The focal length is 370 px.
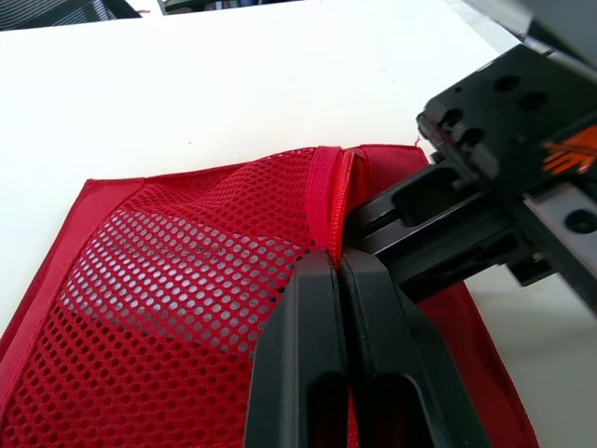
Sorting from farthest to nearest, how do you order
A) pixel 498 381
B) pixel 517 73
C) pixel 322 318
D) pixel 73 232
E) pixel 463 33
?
pixel 463 33
pixel 73 232
pixel 498 381
pixel 517 73
pixel 322 318

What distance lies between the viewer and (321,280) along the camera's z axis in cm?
7.4

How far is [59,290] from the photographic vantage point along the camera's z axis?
142mm

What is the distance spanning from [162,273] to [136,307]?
0.55 inches

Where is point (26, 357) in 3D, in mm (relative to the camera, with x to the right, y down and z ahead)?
(-93, 45, 124)

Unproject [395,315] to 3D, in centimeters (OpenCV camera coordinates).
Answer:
(1.7, 1.6, 6.5)

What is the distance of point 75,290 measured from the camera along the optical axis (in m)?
0.139

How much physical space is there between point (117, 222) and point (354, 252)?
4.39 inches

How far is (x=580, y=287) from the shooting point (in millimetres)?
80

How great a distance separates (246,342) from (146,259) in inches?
2.18

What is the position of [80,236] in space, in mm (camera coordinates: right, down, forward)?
(-105, 6, 174)

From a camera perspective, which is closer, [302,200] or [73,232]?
[302,200]

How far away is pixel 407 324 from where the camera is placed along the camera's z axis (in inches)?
2.51

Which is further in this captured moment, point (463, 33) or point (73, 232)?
point (463, 33)

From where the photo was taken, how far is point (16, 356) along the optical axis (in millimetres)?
128

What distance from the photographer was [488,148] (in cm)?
9.0

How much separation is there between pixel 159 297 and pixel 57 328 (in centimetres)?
4.2

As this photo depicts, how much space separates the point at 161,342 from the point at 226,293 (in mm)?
24

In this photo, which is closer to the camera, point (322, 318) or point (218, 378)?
point (322, 318)

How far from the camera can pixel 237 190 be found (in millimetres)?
152

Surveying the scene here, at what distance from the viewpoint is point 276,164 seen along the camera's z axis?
0.153 metres

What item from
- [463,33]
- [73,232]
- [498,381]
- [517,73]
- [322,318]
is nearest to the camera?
[322,318]
